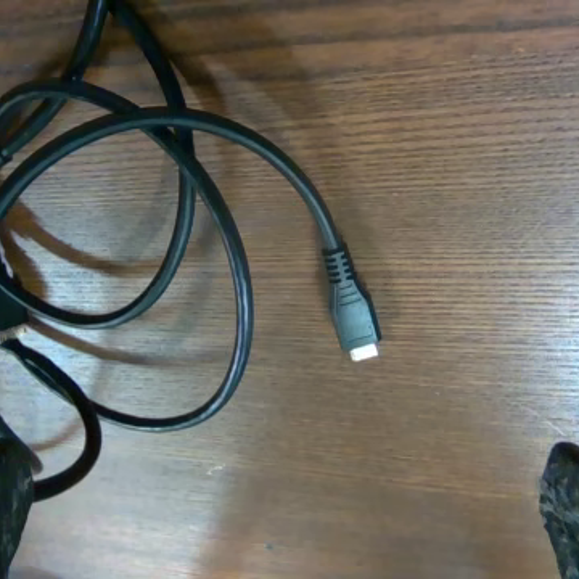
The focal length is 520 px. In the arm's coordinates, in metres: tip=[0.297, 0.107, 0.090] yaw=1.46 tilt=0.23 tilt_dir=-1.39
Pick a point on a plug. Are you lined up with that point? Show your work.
Plug: at (349, 316)
Spot straight below the gripper: (349, 261)
Offset right in the image ≈ 0.002 m
Offset up in the image ≈ -0.019 m
Image right, in the arm's axes = (cos(yaw), sin(yaw)) = (cos(1.46), sin(1.46)) = (0.111, 0.994)
Image up, in the arm's axes = (-sin(yaw), cos(yaw)) = (-0.994, 0.111)
Move = offset right * image right + offset up * image up = 0.002 * (0.111, 0.994) + (-0.019) * (-0.994, 0.111) = (0.019, 0.000) m
Goal = tip + move = (0.297, 0.107) + (0.019, 0.000) = (0.316, 0.107) m
Distance to move = sqrt(0.019^2 + 0.000^2) = 0.019 m
Lined up (within 0.02 m)? 0.019 < 0.02, so yes
